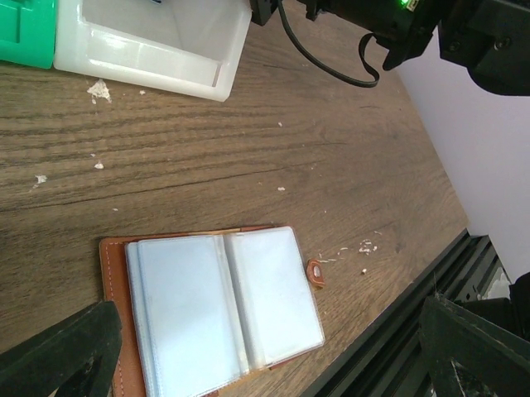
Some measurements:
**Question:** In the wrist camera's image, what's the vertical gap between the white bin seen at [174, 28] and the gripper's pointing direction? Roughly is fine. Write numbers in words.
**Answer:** Nine centimetres up.

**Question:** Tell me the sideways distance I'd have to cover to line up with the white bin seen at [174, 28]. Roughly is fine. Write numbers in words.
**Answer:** Nine centimetres to the left.

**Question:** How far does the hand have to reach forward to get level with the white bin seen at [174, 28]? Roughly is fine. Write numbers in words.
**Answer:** Twenty-six centimetres.

